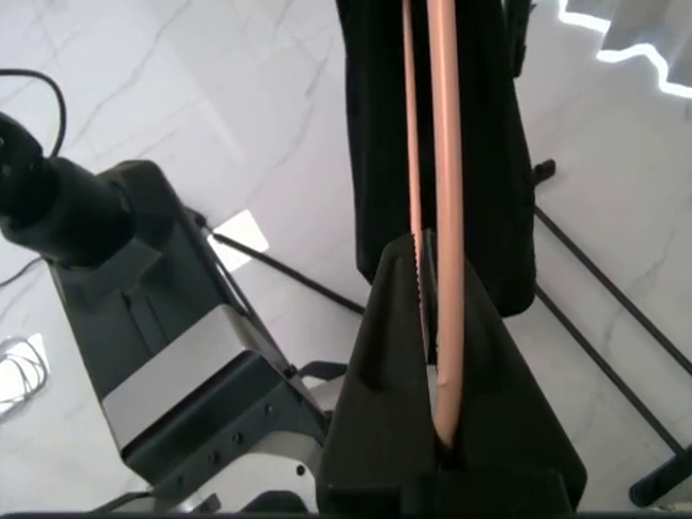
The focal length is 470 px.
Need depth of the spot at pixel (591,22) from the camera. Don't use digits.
One hundred thirty-eight centimetres.
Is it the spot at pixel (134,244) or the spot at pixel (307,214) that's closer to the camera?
The spot at pixel (134,244).
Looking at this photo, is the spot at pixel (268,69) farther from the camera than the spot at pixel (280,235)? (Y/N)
Y.
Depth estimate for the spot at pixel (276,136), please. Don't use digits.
One hundred forty-eight centimetres.
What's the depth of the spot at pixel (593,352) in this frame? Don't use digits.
One hundred one centimetres.
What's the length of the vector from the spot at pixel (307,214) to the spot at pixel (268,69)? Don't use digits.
Sixty centimetres.
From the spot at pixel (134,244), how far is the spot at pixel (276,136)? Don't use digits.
One hundred nine centimetres.
